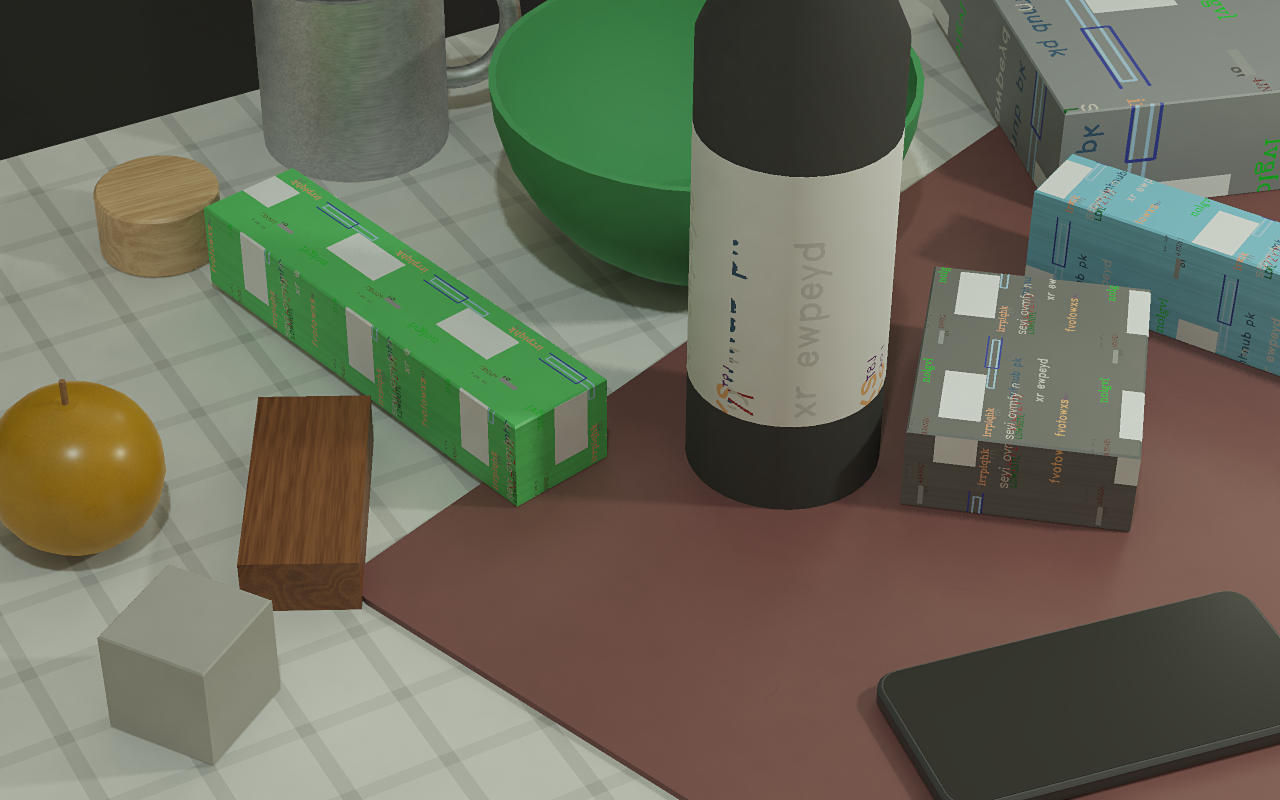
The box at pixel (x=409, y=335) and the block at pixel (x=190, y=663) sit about 197 mm from each other.
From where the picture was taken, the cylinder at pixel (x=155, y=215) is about 1146 mm away.
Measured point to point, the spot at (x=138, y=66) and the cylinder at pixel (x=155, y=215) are 339 mm apart.
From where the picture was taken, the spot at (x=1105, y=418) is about 1024 mm away.
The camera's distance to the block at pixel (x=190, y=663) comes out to 909 mm.
